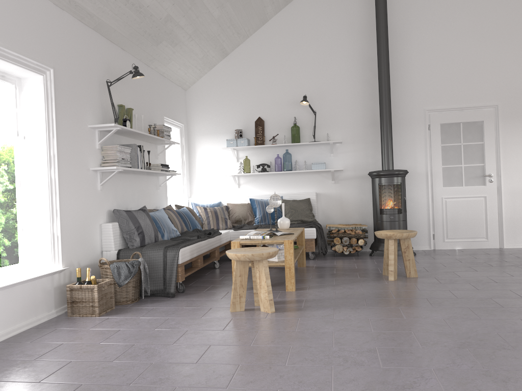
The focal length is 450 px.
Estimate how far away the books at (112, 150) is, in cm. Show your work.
Opposite edges: (101, 150), (130, 150)
True span ≈ 29.8 cm
Span in the image = 130 − 101 = 29 px
Depth = focal length × true span / span in the image = 450 × 29.8 / 29 = 462.4 cm
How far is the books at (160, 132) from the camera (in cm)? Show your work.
Opposite edges: (151, 132), (170, 132)
True span ≈ 25.2 cm
Span in the image = 170 − 151 = 19 px
Depth = focal length × true span / span in the image = 450 × 25.2 / 19 = 596.8 cm
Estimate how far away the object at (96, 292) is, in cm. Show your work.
Opposite edges: (93, 275), (98, 313)
True span ≈ 31.8 cm
Span in the image = √((98 − 93)² + (313 − 275)²) = 38 px
Depth = focal length × true span / span in the image = 450 × 31.8 / 38 = 376.6 cm
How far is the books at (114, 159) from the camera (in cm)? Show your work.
Opposite edges: (102, 159), (130, 159)
True span ≈ 29.6 cm
Span in the image = 130 − 102 = 28 px
Depth = focal length × true span / span in the image = 450 × 29.6 / 28 = 475.7 cm
